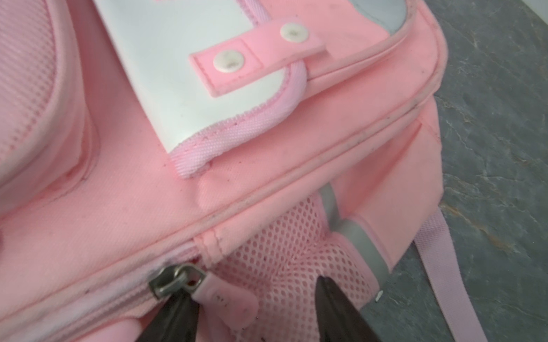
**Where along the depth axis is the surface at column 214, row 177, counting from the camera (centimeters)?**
9.0 cm

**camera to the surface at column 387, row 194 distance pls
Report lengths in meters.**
0.134 m

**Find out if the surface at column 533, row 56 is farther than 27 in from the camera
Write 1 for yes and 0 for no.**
0

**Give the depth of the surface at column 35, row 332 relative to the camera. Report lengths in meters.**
0.064 m

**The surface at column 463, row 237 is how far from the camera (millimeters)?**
217 mm

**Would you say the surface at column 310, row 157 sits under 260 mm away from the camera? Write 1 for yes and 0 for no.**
1

